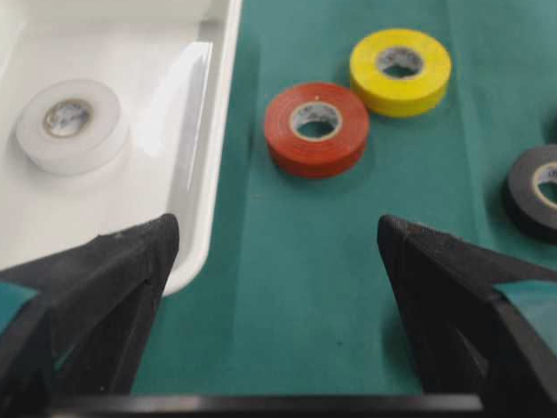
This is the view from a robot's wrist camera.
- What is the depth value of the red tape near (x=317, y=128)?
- About 16.4 inches
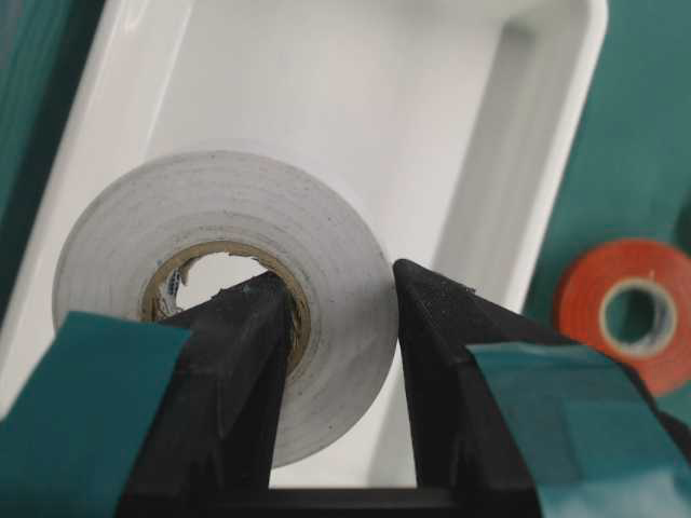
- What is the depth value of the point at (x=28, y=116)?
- About 14.0 inches
